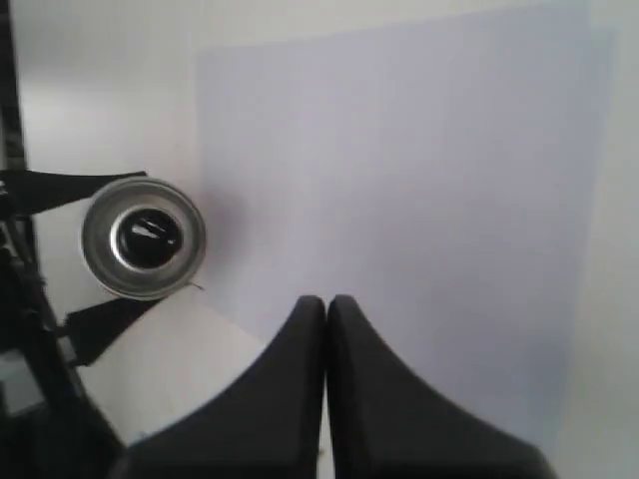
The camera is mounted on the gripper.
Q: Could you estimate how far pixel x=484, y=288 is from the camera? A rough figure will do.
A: 8 inches.
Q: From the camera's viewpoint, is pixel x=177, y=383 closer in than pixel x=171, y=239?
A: Nope.
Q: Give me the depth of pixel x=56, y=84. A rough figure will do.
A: 25 inches.
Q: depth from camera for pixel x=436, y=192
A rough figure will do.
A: 9 inches.
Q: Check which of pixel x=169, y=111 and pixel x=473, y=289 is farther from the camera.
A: Pixel x=169, y=111.
